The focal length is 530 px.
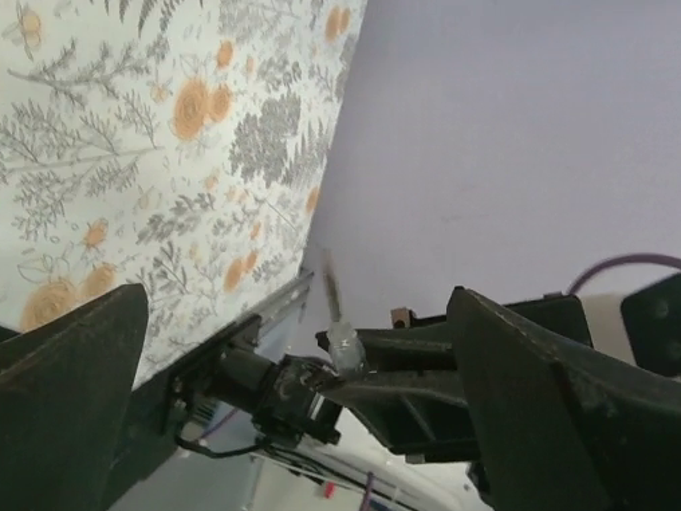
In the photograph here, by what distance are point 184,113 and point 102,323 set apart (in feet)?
0.936

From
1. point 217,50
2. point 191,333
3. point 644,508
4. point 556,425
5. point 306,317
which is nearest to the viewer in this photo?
point 644,508

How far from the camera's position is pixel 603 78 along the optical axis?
2.178 ft

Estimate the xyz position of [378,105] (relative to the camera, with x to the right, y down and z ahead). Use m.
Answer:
(0.054, -0.214, 0.749)

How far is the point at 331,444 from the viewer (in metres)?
0.529

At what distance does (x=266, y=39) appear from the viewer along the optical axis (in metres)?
0.451

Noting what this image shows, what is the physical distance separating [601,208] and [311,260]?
413mm

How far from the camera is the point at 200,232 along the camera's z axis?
1.497 ft

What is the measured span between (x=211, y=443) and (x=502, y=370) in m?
0.624

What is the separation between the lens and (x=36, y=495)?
89mm

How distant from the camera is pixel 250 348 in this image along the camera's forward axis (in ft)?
2.159

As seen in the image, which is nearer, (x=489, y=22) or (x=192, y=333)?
(x=192, y=333)

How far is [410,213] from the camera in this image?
2.543 ft

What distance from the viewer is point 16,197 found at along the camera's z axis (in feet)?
0.834

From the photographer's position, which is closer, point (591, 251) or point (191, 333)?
point (191, 333)

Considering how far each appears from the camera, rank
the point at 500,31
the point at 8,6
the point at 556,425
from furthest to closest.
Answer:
the point at 500,31
the point at 8,6
the point at 556,425

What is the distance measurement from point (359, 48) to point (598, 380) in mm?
724

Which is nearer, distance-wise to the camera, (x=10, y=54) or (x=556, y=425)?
(x=556, y=425)

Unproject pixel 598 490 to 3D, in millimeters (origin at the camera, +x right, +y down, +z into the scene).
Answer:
(37, 34, 80)

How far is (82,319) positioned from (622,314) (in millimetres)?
234

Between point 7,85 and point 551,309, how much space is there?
0.884ft

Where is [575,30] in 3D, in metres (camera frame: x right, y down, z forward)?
(0.292, -0.280, 0.660)

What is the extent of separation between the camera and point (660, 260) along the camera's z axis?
0.696m
